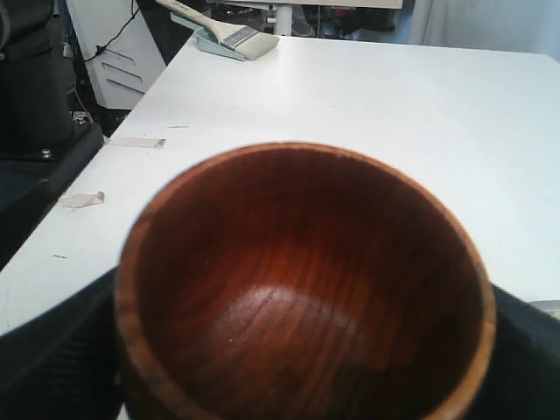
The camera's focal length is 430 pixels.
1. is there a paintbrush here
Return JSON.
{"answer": true}
